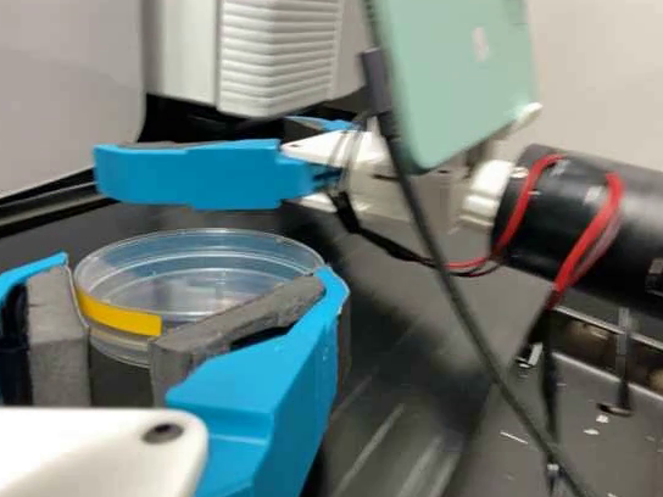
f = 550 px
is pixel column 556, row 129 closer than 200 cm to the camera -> Yes.
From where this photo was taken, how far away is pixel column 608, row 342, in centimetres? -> Around 52.9 cm.
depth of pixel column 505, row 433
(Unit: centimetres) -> Around 44.4 cm.
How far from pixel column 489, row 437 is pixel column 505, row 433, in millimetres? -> Around 16 mm.
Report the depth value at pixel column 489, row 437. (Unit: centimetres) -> Around 43.8 cm.
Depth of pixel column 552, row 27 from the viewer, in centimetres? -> Around 70.1 cm.
